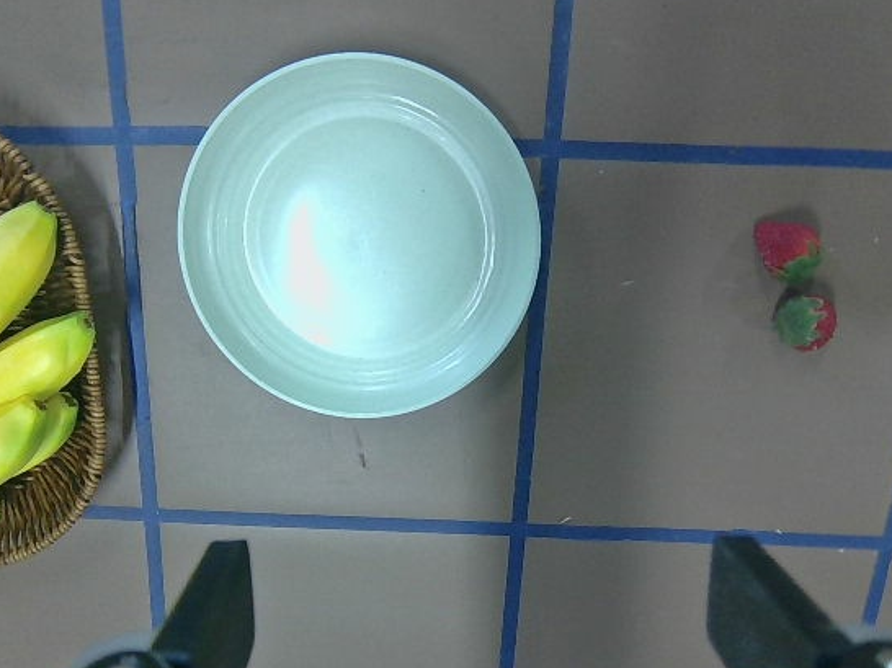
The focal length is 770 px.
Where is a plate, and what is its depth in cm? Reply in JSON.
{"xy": [358, 232], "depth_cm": 43.2}
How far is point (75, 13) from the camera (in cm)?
40.7
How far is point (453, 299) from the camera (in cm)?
44.1
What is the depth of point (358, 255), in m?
0.436
